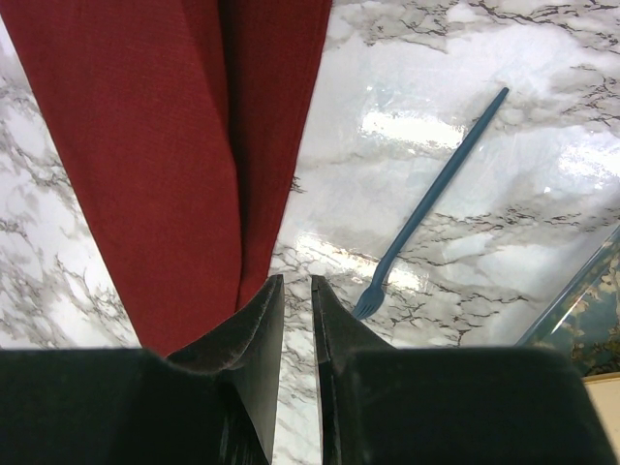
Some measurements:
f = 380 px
Judging from the image, how far is the surface at (238,272) from the surface at (257,130)? Measure in inches. Tell me briefly. -> Close to 4.4 inches.
depth of the surface at (257,130)
Measure in inches. Tell me briefly. -> It's roughly 10.6 inches from the lens.
For this image, determine the depth of the surface at (430,15). Measure in inches. Tell me briefly. -> 8.1 inches, roughly.
How far away from the viewer does the surface at (598,187) sit? Measure in inches. Tell me briefly. -> Roughly 7.2 inches from the viewpoint.
Need depth of the surface at (429,344) from the camera. Measure in inches. Tell me briefly. -> Maybe 9.4 inches.
So how far away from us is the surface at (238,272) in this picture? Measure in inches. Tell me briefly. -> Roughly 11.9 inches.
How far from the surface at (430,15) is the surface at (598,187)? Measure in inches. Tell me briefly. -> ~4.9 inches
